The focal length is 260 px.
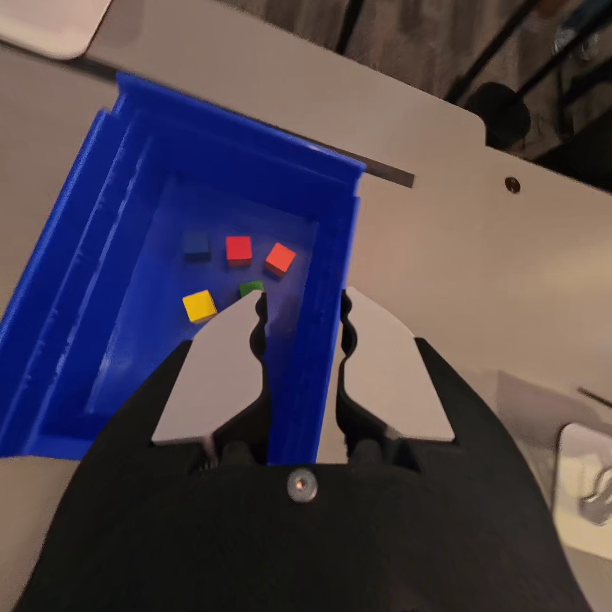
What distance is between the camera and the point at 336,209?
0.275 meters

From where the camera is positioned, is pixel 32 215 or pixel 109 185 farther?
pixel 32 215

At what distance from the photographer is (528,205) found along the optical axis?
18.46 inches

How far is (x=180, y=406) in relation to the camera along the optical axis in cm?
7.0

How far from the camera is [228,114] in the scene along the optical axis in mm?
213

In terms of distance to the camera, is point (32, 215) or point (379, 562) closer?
point (379, 562)

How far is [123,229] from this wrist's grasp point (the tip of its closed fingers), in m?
0.204

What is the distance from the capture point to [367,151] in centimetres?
36.7

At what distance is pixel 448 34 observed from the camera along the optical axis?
1.530 meters

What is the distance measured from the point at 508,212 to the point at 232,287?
19.34 inches

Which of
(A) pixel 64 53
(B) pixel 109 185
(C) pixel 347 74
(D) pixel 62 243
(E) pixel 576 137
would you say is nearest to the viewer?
(D) pixel 62 243

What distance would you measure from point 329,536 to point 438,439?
0.034m

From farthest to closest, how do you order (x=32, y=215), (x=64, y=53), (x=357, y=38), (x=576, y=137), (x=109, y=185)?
1. (x=357, y=38)
2. (x=576, y=137)
3. (x=64, y=53)
4. (x=32, y=215)
5. (x=109, y=185)

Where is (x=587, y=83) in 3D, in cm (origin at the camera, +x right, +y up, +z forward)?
(163.8, 129.0, 149.2)

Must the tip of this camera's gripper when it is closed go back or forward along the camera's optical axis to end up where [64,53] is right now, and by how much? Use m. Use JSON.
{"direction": "forward", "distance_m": 0.142}

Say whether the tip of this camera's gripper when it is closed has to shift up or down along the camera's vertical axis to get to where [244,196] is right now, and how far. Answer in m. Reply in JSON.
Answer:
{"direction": "up", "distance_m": 0.124}

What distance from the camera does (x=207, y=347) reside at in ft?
0.296

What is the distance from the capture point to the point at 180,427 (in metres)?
0.065

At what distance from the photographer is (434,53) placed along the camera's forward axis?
147.4 cm

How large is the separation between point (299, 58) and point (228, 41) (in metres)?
0.097

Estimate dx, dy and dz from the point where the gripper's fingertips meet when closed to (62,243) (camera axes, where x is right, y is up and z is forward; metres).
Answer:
(-0.171, 0.038, 0.036)

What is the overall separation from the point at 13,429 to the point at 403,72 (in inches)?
77.28

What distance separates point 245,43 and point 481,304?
0.503 meters

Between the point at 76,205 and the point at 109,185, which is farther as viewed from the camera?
the point at 109,185

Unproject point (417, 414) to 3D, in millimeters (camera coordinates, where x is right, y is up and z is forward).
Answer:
(29, -28, 68)

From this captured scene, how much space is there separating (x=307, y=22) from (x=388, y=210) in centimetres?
161.5

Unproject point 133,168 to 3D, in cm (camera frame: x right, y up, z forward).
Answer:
(-15.8, 12.6, 23.4)
